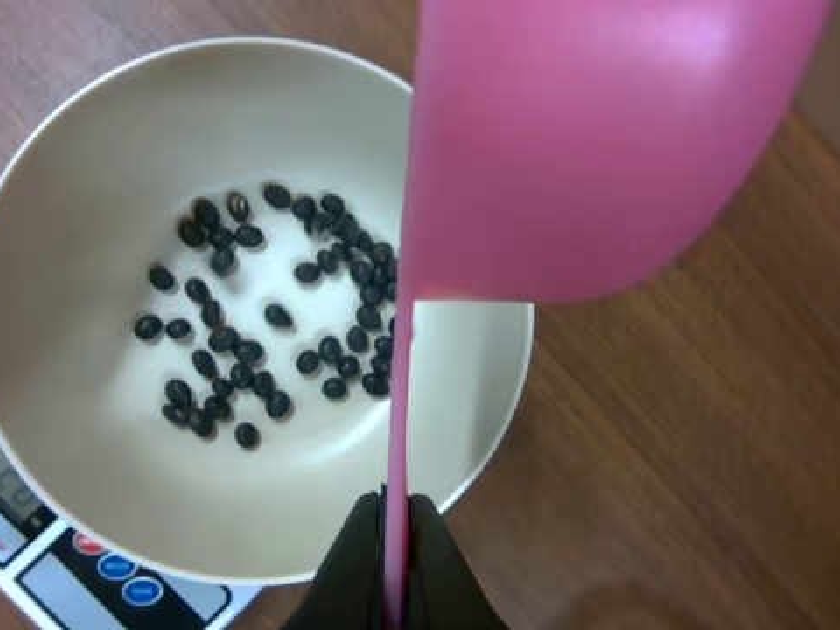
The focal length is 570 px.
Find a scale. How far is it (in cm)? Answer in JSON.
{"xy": [77, 587], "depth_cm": 22.4}
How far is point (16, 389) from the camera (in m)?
0.16
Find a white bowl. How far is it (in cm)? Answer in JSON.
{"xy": [230, 114], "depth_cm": 20.3}
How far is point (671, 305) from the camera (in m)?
0.31
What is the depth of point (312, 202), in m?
0.24
